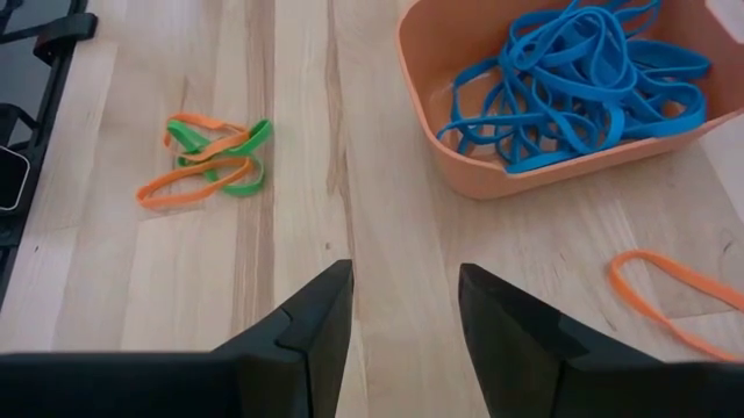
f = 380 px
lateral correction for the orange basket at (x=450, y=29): right
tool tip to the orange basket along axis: 5.1 inches
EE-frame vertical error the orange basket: up: 3.0 inches
